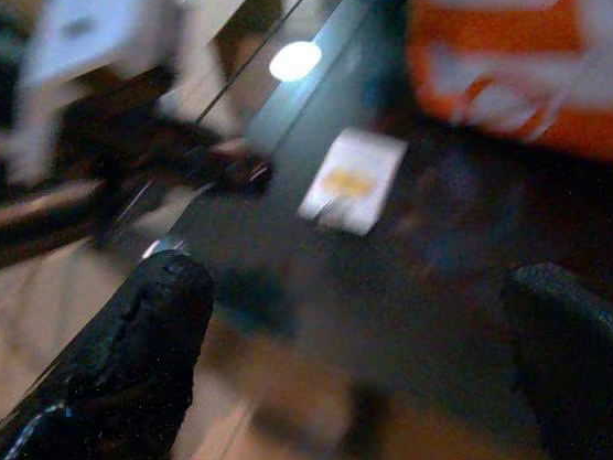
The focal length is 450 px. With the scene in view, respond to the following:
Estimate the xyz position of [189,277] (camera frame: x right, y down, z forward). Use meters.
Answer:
(-0.024, 0.010, 0.092)

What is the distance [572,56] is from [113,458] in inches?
11.99

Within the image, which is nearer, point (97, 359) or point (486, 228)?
point (97, 359)

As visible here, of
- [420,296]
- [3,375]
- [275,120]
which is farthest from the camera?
[3,375]

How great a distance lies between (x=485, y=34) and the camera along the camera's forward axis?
0.282 meters

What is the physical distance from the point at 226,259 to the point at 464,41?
0.217 m

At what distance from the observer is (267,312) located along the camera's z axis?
0.914ft

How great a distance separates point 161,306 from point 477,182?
29.2cm

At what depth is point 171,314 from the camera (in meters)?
0.080

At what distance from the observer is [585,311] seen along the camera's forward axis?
73 millimetres

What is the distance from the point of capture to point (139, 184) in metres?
0.201

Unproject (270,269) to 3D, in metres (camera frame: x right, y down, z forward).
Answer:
(-0.024, 0.027, 0.294)

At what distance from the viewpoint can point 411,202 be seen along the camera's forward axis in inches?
12.45

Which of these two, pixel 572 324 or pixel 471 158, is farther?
pixel 471 158

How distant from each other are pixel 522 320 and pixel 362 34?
0.402 m

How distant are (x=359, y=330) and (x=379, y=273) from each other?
0.041 m

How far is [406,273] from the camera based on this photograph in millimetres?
286

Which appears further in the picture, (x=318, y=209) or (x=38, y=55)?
(x=318, y=209)

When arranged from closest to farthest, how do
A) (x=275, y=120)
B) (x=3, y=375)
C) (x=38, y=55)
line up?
1. (x=38, y=55)
2. (x=275, y=120)
3. (x=3, y=375)

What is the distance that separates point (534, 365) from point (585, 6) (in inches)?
9.48

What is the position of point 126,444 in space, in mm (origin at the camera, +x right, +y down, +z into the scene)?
(-26, 30, 63)

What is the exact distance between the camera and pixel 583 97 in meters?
0.275

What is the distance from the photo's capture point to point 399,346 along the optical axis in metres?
0.261
